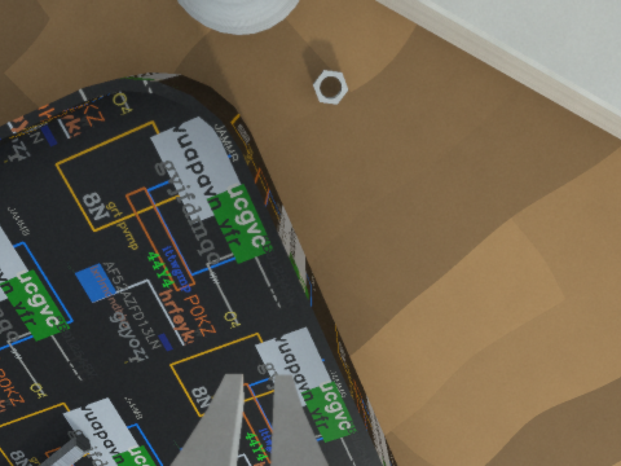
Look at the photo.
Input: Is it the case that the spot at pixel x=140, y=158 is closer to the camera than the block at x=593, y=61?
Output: nope
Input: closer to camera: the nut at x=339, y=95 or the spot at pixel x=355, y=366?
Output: The nut at x=339, y=95 sits closer.
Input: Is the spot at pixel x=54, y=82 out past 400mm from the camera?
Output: nope
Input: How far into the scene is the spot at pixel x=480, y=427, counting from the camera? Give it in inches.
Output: 9in from the camera.
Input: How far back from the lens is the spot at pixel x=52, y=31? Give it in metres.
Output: Looks like 0.16m.
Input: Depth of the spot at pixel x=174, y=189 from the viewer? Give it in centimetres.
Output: Roughly 18cm.
